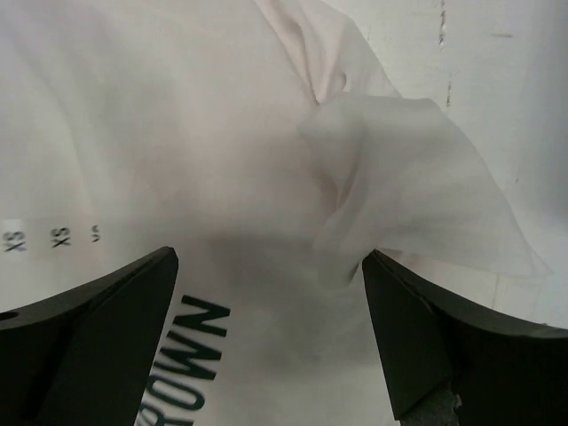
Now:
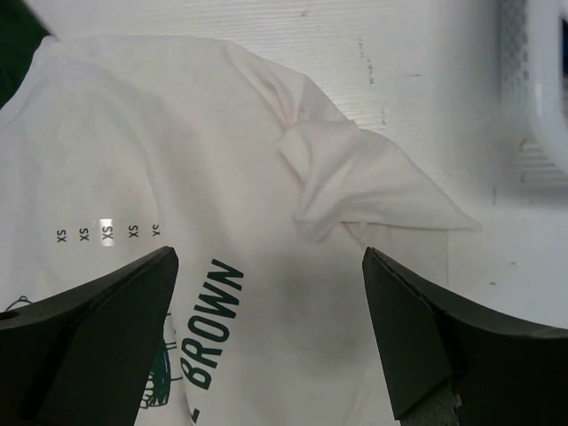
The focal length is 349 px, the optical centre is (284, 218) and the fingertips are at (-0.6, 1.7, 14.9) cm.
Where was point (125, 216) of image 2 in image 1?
[46, 215]
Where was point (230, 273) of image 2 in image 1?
[209, 314]
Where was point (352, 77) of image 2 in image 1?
[414, 28]
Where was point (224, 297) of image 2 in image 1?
[198, 351]
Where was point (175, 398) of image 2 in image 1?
out of view
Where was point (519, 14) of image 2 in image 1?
out of view
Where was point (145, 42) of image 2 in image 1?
out of view
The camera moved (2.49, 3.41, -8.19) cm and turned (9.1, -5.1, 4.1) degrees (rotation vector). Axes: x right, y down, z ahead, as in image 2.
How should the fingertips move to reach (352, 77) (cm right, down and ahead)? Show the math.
Match in image 1: (414, 28)
Lens distortion: small
Corrected for the turn = (414, 28) rotated by (-9.1, 5.1, -4.1) degrees = (428, 80)
Parallax in x = 428 − 352 = 76 px
Pixels from centre = 428 − 284 = 144 px
Depth = (focal length × move right − pixels from centre × move ahead) / parallax = (349 × 2.49 − 144 × (-8.19)) / 76 = (869.01 − (-1179.36)) / 76 = 2048.37 / 76 = 27.0 cm
Right of the camera = (x − centre x) × depth / focal length = (352 − 284) × 27.0 / 349 = 5.3 cm
Down from the camera = (y − centre y) × depth / focal length = (77 − 218) × 27.0 / 349 = -10.9 cm
Offset = (right, down, depth) − fingertips = (5.3, -10.9, 27.0) − (-0.6, 1.7, 14.9) = (5.9, -12.6, 12.1) cm
Between the fingers? no
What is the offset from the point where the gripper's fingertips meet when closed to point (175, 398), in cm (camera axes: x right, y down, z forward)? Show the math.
Match in image 1: out of view, so can't triangulate
Depth by eye ≈ 25.7 cm
Right of the camera ≈ -8.1 cm
Down from the camera ≈ 13.4 cm
Offset = (right, down, depth) − fingertips = (-8.1, 13.4, 25.7) − (-0.6, 1.7, 14.9) = (-7.5, 11.7, 10.8) cm
Between the fingers? no
